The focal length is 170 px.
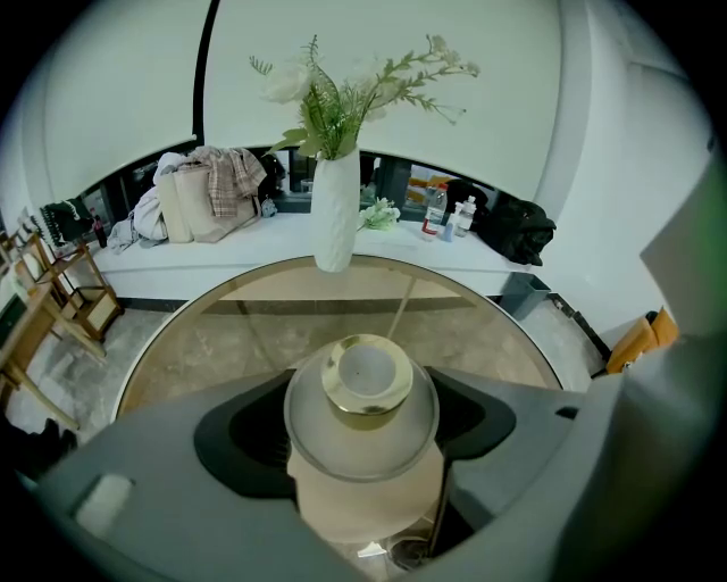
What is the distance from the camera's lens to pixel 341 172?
201 millimetres

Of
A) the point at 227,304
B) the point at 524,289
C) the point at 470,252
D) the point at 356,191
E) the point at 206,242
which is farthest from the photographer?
the point at 524,289

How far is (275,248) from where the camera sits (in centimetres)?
56.3

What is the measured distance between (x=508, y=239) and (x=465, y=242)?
234mm

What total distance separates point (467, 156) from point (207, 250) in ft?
3.76

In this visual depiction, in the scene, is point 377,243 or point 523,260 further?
point 523,260

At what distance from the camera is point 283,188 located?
2.774 feet

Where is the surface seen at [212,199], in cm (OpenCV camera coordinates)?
(-45.8, -26.8, 38.9)

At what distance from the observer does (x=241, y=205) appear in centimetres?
51.2

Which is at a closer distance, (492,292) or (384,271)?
(384,271)

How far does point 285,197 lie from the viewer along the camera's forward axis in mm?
771

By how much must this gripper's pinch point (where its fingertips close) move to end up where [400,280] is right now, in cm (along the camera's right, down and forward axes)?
(6.7, -6.8, 23.3)

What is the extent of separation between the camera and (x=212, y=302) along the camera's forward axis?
234 millimetres

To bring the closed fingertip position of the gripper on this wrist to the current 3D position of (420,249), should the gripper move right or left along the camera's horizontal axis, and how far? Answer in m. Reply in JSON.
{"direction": "right", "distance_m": 0.219}

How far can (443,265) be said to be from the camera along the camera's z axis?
71.8cm

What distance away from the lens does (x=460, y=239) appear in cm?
79.4

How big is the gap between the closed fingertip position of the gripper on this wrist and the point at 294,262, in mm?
269

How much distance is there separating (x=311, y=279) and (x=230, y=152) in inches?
23.26

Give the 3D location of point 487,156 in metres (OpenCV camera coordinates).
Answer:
(0.599, -0.633, 0.598)

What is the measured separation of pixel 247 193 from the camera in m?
0.50

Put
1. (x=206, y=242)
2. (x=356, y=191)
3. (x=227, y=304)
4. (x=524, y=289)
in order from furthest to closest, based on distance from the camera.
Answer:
(x=524, y=289) → (x=206, y=242) → (x=227, y=304) → (x=356, y=191)

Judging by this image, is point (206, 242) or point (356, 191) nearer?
point (356, 191)

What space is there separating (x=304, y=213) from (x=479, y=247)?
2.929 ft

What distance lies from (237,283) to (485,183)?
1.09 metres

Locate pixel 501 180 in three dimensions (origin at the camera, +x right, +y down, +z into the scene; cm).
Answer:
(73.6, -57.3, 68.1)

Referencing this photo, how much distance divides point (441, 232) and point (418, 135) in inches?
17.30
